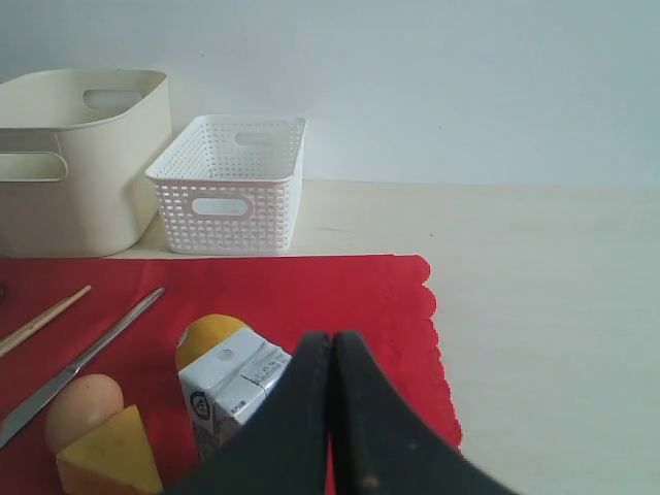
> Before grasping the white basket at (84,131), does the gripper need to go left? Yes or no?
yes
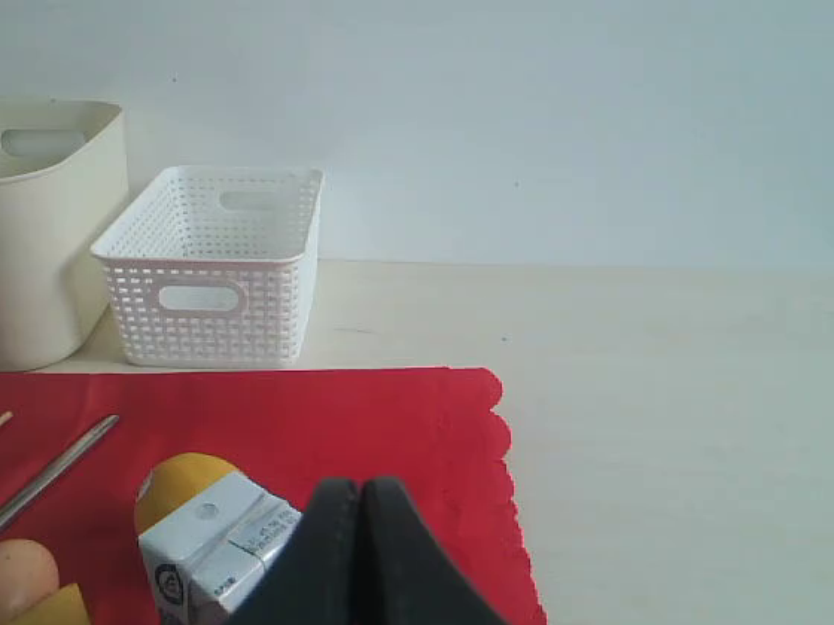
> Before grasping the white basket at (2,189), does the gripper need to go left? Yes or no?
yes
